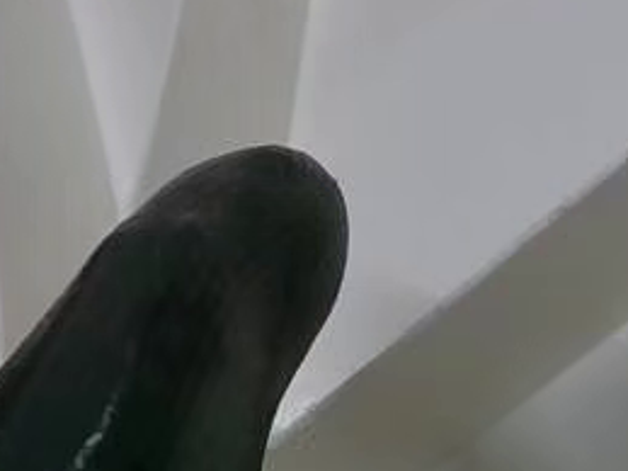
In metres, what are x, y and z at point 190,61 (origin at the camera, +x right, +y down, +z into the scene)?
(-0.022, -0.032, 0.186)

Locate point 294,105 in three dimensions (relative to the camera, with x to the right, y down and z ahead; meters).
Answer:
(-0.004, -0.025, 0.195)

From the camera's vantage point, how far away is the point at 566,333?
0.123 metres

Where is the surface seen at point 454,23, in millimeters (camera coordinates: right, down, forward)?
(25, -38, 172)

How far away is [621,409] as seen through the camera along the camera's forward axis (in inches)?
4.76

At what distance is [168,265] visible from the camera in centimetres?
7.3

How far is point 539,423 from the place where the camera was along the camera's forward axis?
0.127 m

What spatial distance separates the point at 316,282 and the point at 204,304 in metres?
0.026

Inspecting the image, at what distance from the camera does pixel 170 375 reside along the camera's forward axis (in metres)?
0.067

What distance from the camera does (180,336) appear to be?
0.069 metres

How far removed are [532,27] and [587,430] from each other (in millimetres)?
69

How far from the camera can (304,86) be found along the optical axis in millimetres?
195

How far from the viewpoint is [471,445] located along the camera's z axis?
131 mm

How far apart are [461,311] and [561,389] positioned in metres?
0.019

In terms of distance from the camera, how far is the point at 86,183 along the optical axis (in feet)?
0.682
